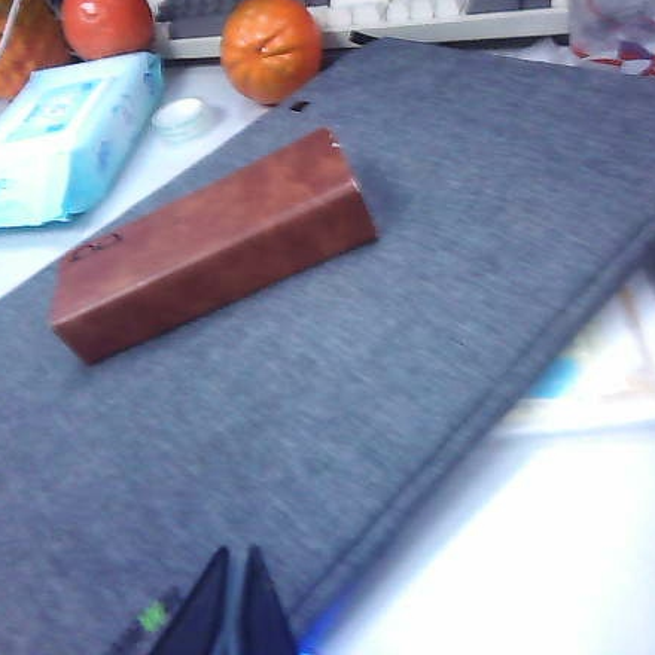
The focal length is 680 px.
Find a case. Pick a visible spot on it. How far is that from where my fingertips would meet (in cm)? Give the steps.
Where the fingertips would meet: pixel (237, 559), depth ≈ 9.6 cm
Case: pixel (215, 240), depth ≈ 31.9 cm
Ahead = object depth − fingertip depth = 31.9 − 9.6 = 22.3 cm
Right of the fingertips ≈ -3.1 cm
Down from the fingertips ≈ -6.3 cm
Distance = √(ahead² + right² + down²) = √(22.3² + (-3.1)² + (-6.3)²) = 23.4 cm
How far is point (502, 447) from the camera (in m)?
0.27
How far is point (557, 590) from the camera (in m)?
0.22
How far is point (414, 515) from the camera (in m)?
0.24
